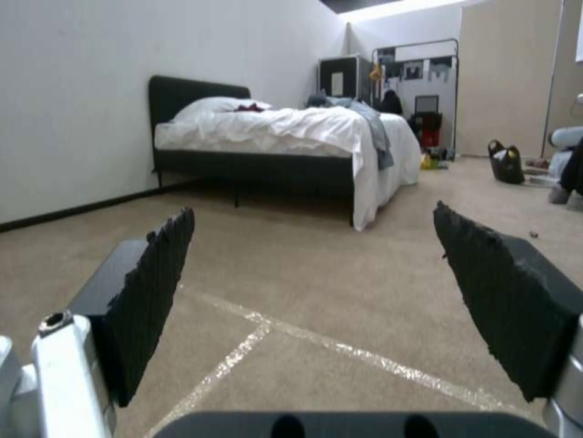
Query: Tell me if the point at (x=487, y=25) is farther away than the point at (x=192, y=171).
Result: Yes
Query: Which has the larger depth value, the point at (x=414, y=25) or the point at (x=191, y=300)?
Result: The point at (x=414, y=25)
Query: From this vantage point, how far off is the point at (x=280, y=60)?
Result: 4.52 metres
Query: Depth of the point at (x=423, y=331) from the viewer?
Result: 0.96 metres
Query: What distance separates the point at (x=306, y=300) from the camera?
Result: 1.15 metres
